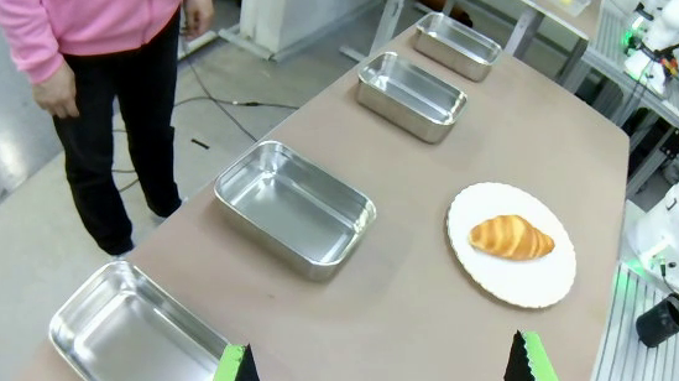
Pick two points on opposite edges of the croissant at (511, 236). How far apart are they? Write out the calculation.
Physical span: about 6.4 cm
Endpoints: (511, 215), (511, 259)
Span in the image = 259 - 215 = 44 px
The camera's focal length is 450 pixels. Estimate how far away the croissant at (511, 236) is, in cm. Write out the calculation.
Depth = focal length * physical span / span in the image = 450 * 6.4 / 44 = 65.5 cm
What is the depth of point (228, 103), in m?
1.967
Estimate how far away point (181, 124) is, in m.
1.842
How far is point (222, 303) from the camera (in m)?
0.501
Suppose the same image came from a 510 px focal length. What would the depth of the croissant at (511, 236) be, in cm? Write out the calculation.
Depth = focal length * physical span / span in the image = 510 * 6.4 / 44 = 74.2 cm
